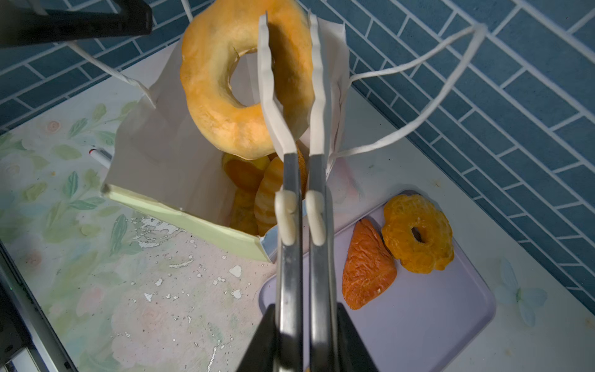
Q: If I'm looking through this camera, how far away is the surface at 458,352?
A: 37cm
Q: If I'm looking through this camera, how far away is the croissant at 366,270?
A: 35cm
Q: If I'm looking through this camera, how far away is the lilac tray at 434,321?
A: 38cm
Q: If I'm looking through this camera, how far away is the surface at 263,197?
A: 29cm
Q: If I'm looking through this camera, how far away is the surface at 70,105?
A: 43cm
Q: If I'm looking through this camera, how far away is the surface at 60,189?
A: 38cm
